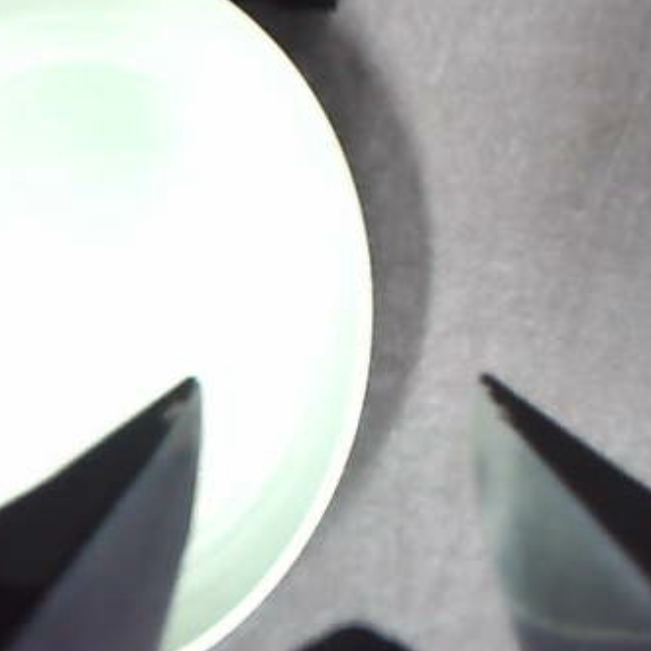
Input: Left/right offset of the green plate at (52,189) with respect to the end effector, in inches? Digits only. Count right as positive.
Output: -3.4
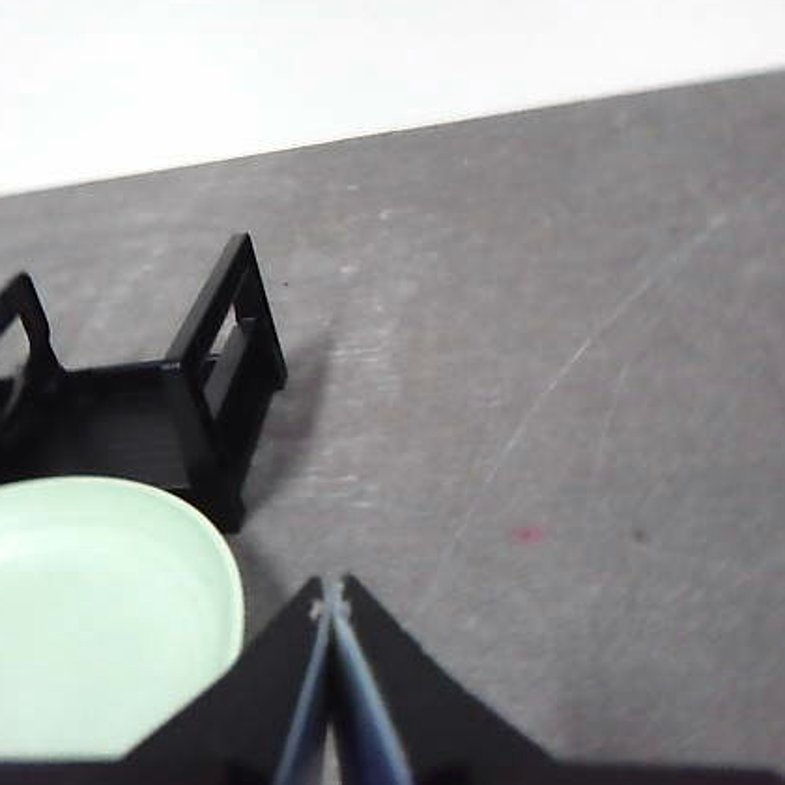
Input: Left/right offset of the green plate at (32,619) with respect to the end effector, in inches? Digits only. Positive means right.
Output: -4.4
